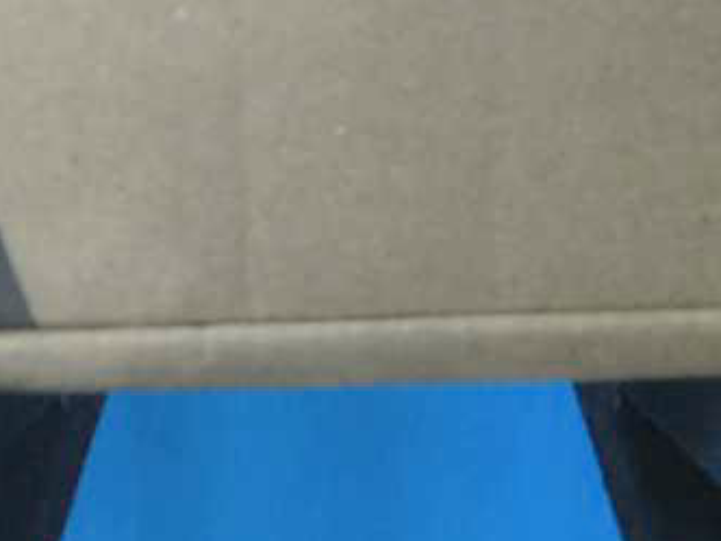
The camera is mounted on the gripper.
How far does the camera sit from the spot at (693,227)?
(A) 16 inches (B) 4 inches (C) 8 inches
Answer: B
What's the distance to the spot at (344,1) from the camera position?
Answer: 3 inches.
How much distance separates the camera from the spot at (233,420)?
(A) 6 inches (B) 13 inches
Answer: B
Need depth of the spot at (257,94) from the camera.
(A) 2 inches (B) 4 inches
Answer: B
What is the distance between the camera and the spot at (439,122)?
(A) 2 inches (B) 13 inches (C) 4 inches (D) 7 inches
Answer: C
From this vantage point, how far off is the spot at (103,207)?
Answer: 4 inches.
